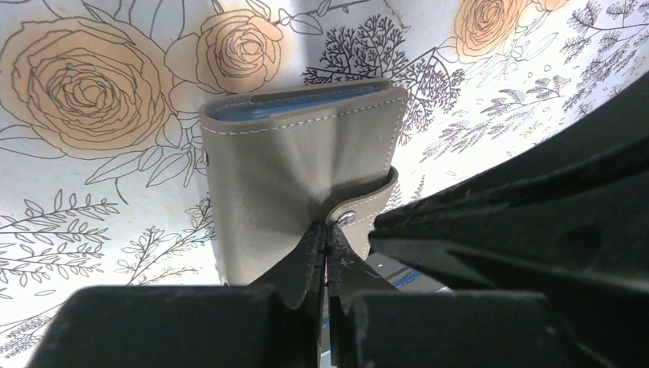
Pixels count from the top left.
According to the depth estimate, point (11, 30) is 0.078 meters from the camera.
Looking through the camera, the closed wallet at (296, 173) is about 0.124 meters away.
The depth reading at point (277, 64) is 0.113 meters.
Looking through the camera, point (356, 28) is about 0.117 meters away.
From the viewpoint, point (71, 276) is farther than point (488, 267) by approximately 0.039 meters.
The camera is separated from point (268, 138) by 0.108 meters.
